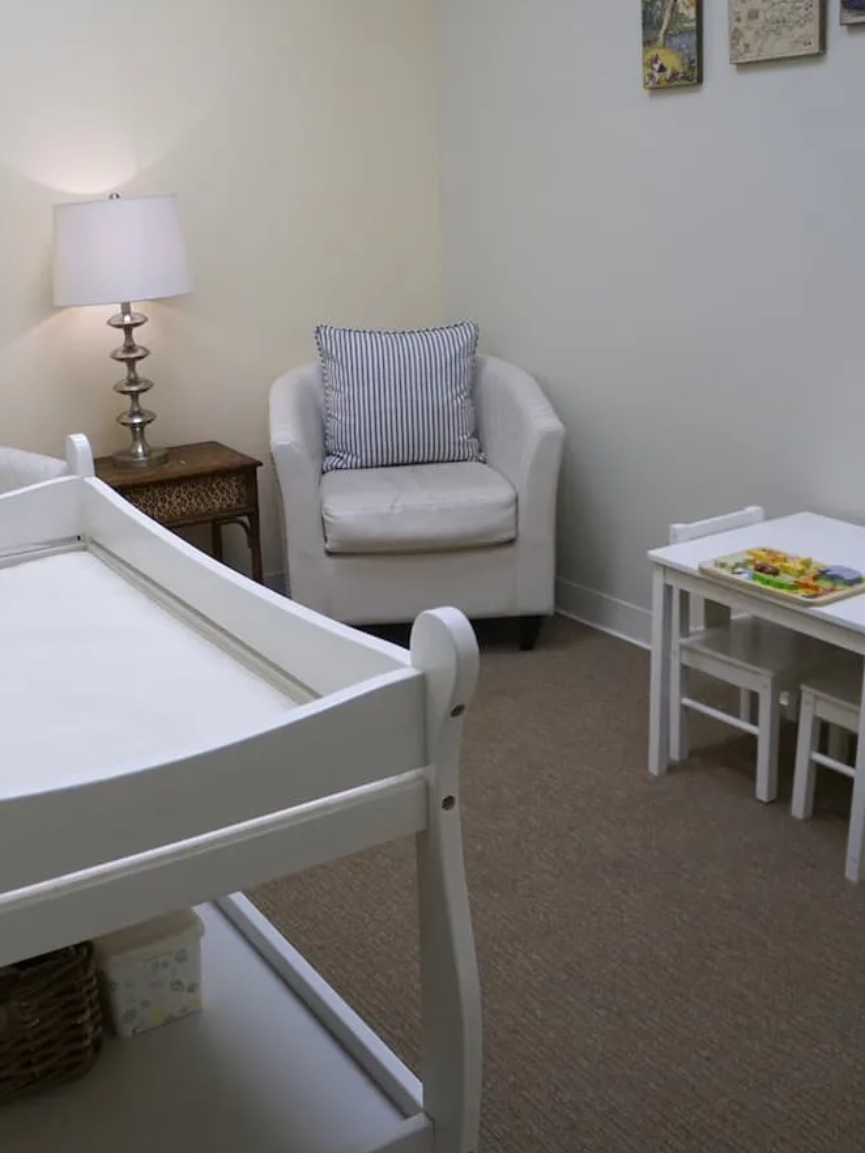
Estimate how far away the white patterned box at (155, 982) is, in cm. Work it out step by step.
Edge pixels: (97, 962), (202, 928)
True span ≈ 13.5 cm
Span in the image = √((202 − 97)² + (962 − 928)²) = 110 px
Focal length ≈ 1280 px
Distance from the camera = focal length × true span / span in the image = 1280 × 13.5 / 110 = 157.1 cm
